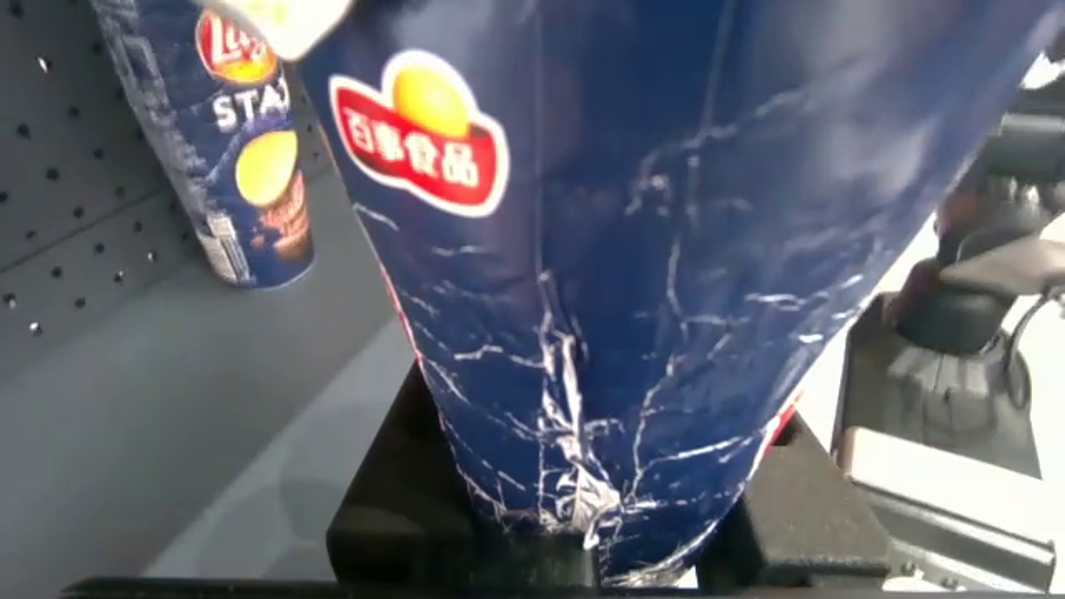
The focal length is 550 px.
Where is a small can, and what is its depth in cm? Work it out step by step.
Pixel: (233, 150)
Opposite edges: (156, 157), (290, 93)
Size in pixels = √((290 - 156)² + (157 - 93)²) = 148 px
True size ≈ 7.7 cm
Depth = focal length × true size / size in pixels = 550 × 7.7 / 148 = 28.6 cm
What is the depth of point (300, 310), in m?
0.347
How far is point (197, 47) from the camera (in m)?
0.250
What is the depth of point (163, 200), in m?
0.341
